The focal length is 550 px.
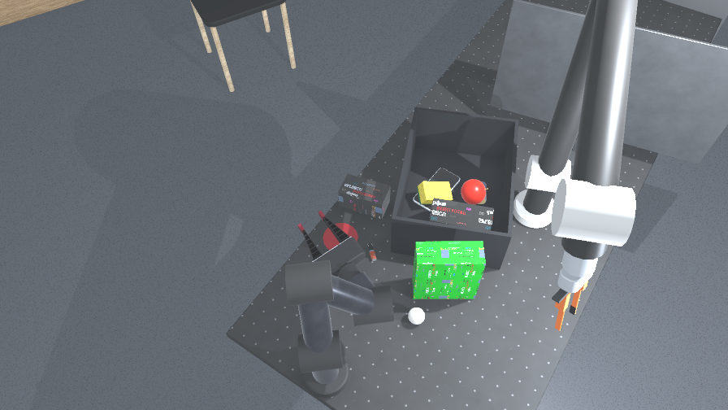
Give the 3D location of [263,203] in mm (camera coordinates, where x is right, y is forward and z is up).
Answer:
(-482, 2646, 6)

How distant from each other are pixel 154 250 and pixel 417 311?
1.565 m

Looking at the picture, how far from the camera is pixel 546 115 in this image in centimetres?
168.1

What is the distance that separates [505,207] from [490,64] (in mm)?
698

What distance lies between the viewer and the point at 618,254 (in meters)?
2.434

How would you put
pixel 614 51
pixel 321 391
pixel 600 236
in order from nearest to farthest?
pixel 600 236
pixel 614 51
pixel 321 391

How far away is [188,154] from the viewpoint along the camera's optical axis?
2.838 m

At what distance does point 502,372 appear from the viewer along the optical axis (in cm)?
133.8

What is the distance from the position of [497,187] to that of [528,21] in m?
0.475

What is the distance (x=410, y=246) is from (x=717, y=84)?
871 mm

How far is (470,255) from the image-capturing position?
1.307 meters

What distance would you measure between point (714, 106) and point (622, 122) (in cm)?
75.6

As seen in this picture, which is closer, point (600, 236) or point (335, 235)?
point (600, 236)

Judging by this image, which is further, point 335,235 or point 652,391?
point 652,391

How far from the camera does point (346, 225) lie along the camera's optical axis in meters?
1.588

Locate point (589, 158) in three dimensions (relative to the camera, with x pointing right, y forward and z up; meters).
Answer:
(0.347, 0.848, 0.072)

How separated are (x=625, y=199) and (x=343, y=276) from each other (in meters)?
0.657

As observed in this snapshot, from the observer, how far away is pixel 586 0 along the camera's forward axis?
7.080ft

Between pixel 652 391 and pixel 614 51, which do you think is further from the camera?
pixel 652 391

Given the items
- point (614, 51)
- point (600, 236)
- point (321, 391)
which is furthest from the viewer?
point (321, 391)

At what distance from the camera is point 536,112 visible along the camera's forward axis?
5.543 ft

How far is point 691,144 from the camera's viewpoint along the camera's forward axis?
154.8cm

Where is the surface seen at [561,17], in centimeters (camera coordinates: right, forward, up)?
(50.6, 141.5, 48.1)
